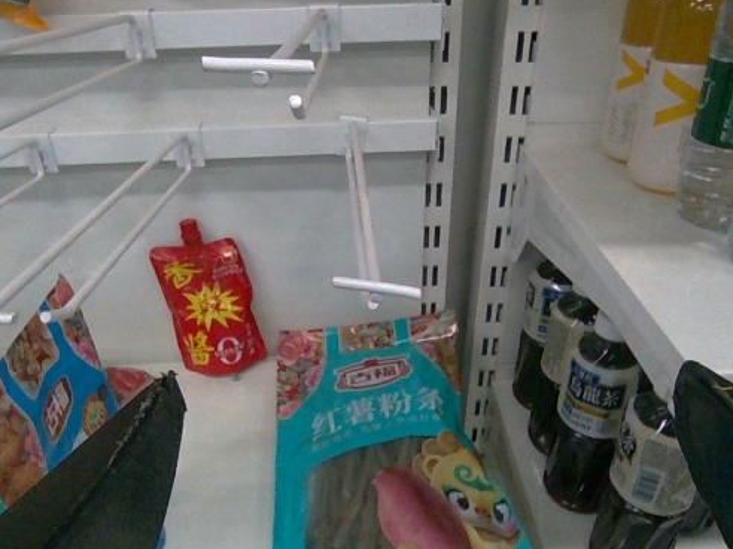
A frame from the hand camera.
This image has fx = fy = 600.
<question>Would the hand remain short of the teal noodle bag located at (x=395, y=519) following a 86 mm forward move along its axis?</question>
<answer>Yes</answer>
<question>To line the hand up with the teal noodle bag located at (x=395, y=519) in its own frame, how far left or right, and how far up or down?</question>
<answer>Right 11 mm; down 313 mm</answer>
